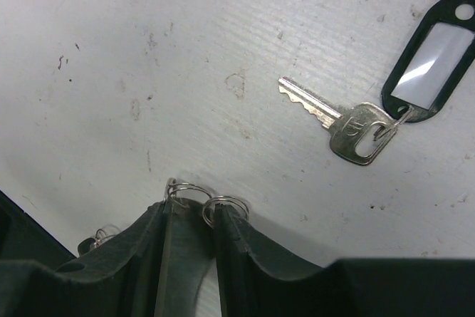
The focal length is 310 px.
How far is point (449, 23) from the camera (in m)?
0.112
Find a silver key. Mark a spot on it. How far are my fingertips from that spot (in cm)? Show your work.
Where the fingertips would meet: pixel (192, 208), depth ≈ 14.9 cm
Silver key: pixel (348, 124), depth ≈ 13.0 cm
Ahead = object depth − fingertip depth = 13.0 − 14.9 = -1.9 cm
Right of the fingertips ≈ 6.6 cm
Down from the fingertips ≈ -3.8 cm
Distance = √(ahead² + right² + down²) = √((-1.9)² + 6.6² + (-3.8)²) = 7.8 cm
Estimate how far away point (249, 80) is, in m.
0.146
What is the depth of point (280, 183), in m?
0.146
